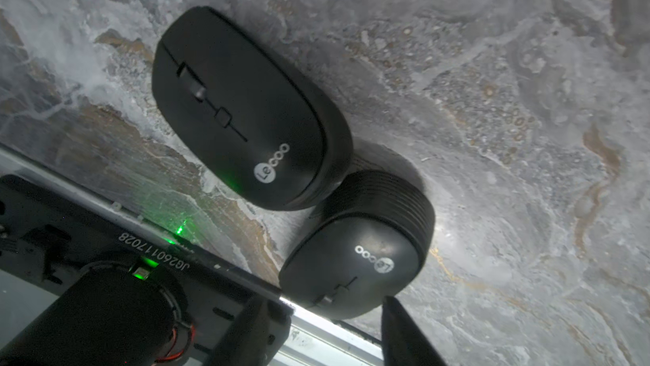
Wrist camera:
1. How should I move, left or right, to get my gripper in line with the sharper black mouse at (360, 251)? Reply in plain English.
Measured against the claw, the sharper black mouse at (360, 251) lies right.
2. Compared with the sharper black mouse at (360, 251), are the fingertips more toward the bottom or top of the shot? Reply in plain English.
The fingertips are closer to the bottom edge than the sharper black mouse at (360, 251).
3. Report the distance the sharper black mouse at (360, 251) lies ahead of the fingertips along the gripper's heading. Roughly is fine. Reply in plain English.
In the gripper's forward direction, the gap from the tips to the sharper black mouse at (360, 251) measures 0.03 m.
